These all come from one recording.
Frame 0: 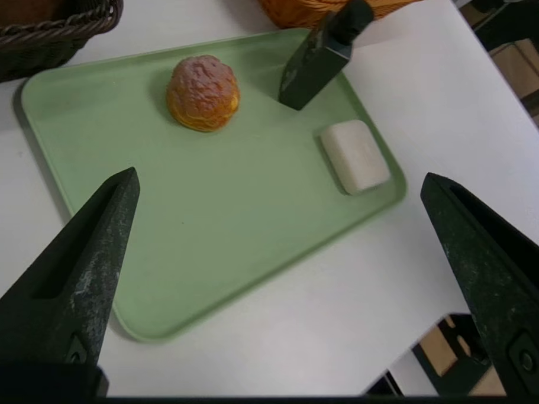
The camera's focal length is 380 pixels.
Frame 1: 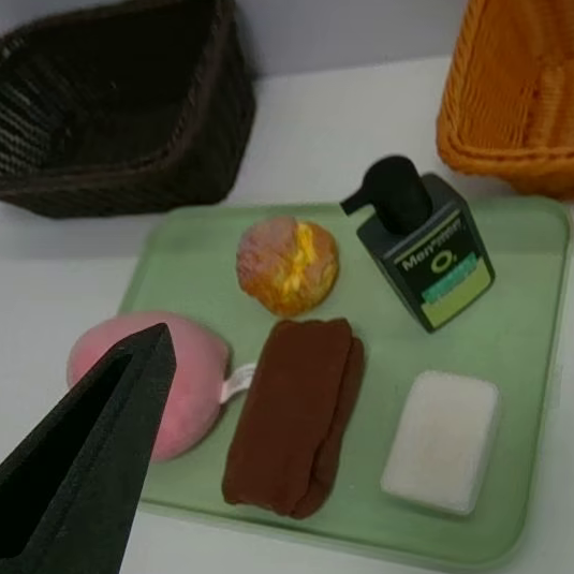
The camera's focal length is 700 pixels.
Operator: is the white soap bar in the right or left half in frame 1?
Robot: right
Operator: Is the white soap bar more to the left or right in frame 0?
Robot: right
